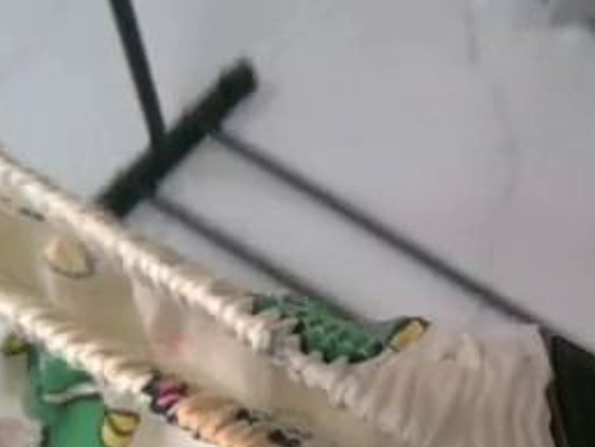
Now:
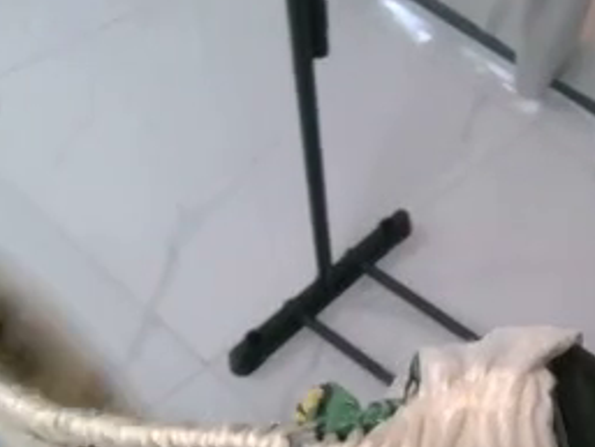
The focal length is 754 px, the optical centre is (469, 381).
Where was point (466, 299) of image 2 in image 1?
[327, 162]
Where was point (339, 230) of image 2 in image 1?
[168, 91]
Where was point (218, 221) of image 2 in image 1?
[24, 82]
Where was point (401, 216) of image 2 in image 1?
[244, 68]
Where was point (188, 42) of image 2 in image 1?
out of view
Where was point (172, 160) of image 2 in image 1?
out of view
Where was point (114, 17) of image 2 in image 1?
out of view
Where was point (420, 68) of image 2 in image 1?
out of view
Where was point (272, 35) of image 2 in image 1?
out of view
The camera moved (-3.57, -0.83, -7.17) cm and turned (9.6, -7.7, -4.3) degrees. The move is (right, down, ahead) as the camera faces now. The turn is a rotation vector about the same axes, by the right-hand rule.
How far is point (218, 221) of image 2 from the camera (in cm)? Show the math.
Same point in image 1: (24, 82)
Lens distortion: too large to triangulate
Estimated depth ≈ 130.4 cm
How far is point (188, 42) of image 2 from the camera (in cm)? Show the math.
Same point in image 1: out of view, so can't triangulate
Estimated depth ≈ 152.9 cm
